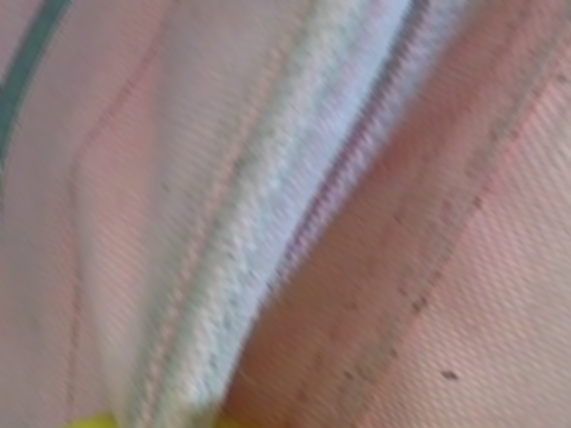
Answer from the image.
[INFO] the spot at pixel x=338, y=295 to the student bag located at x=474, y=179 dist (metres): 0.021
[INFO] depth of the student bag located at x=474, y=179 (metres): 0.097
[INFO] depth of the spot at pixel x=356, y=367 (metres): 0.093
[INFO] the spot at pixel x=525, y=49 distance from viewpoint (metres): 0.102
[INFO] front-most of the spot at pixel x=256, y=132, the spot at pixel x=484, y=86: spot at pixel x=256, y=132
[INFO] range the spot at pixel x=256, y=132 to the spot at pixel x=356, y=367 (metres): 0.032
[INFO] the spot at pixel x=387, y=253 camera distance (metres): 0.096
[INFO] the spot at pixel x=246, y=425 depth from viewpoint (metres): 0.093
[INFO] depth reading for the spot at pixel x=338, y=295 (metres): 0.095
